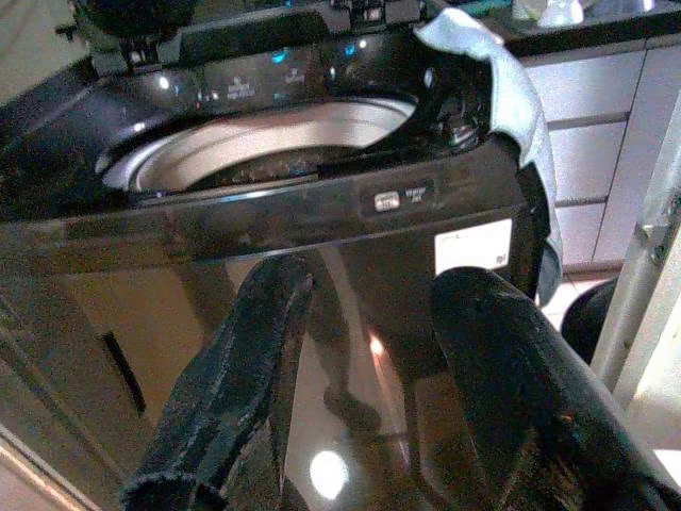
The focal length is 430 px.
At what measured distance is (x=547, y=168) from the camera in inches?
12.54

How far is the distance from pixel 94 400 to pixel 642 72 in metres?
0.900

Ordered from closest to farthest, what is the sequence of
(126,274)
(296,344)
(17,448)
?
(296,344), (126,274), (17,448)

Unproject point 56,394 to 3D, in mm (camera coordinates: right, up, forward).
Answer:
(-296, -153, 453)

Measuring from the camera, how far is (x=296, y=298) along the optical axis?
0.085m

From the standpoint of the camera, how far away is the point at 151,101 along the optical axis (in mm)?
658

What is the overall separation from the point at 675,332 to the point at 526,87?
0.660ft

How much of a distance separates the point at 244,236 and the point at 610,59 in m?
0.687

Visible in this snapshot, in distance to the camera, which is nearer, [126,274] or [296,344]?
[296,344]

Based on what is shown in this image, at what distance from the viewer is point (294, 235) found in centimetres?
31.6

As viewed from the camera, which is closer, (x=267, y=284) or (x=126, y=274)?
(x=267, y=284)

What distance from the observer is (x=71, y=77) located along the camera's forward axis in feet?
2.005

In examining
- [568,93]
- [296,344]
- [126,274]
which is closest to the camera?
[296,344]

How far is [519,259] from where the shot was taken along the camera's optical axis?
332 mm

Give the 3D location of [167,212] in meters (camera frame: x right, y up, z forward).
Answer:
(-0.123, 0.026, 0.312)

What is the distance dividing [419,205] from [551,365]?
24.6 centimetres

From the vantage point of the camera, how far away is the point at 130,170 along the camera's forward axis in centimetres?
60.1

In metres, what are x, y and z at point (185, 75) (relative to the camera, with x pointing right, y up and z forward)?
(-0.224, 0.256, 0.633)

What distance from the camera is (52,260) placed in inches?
13.48

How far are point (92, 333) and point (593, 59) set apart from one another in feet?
2.604

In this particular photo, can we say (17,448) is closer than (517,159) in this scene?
No

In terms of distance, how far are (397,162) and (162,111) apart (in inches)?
19.73

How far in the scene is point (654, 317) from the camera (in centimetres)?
29.0
